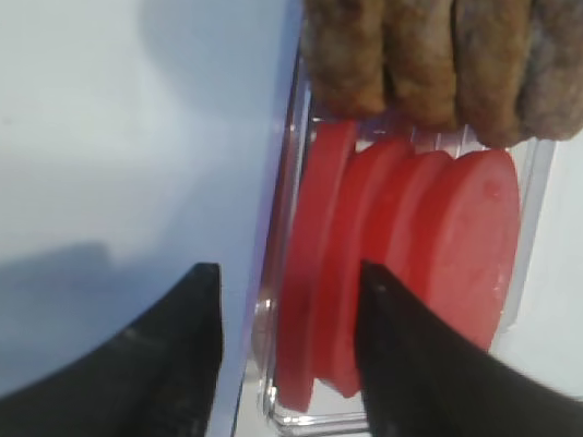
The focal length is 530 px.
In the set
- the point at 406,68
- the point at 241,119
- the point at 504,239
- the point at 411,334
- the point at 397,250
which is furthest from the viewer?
the point at 504,239

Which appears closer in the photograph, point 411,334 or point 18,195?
point 411,334

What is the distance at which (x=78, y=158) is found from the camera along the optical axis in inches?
6.38

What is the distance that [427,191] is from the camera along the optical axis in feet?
0.508

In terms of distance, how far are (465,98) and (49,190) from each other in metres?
0.123

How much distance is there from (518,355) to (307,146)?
0.536ft

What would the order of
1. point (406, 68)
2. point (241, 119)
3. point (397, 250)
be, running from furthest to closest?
point (241, 119)
point (397, 250)
point (406, 68)

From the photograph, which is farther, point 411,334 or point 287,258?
point 287,258

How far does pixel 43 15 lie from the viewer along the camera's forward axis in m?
0.150

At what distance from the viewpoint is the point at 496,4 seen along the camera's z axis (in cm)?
12.4

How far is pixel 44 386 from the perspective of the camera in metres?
0.070

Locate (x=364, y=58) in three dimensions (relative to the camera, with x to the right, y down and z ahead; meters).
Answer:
(0.015, -0.034, 0.112)

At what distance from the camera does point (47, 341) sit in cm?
17.3

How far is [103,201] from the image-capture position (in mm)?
167

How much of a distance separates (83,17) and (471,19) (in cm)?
10.7

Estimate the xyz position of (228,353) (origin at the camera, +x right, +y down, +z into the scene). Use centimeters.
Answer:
(-2.2, 4.8, 19.2)

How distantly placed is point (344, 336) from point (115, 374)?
8.0 centimetres

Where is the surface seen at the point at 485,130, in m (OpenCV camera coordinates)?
(0.056, -0.025, 0.152)

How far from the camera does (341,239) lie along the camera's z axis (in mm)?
134

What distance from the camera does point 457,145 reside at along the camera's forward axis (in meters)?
0.191

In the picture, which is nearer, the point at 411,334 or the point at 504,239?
the point at 411,334

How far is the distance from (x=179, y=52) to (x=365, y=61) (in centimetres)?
7.3

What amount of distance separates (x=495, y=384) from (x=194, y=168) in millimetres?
124
